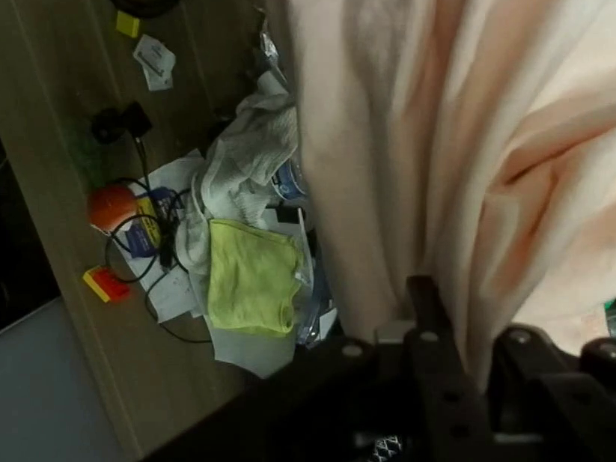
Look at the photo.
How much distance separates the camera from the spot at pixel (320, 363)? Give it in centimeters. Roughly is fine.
It's roughly 12 cm from the lens.

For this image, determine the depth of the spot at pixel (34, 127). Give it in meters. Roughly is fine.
Approximately 1.02 m.

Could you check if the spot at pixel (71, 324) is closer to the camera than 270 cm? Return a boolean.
True

